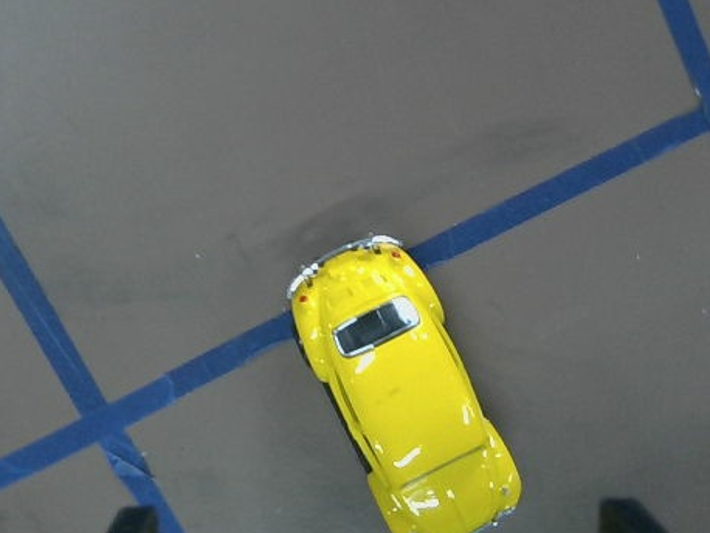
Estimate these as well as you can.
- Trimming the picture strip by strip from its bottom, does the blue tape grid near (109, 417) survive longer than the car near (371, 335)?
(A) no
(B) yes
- A
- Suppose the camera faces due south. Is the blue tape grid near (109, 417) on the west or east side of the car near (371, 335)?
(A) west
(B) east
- B
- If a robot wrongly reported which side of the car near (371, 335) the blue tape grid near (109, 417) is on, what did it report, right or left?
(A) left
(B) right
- B
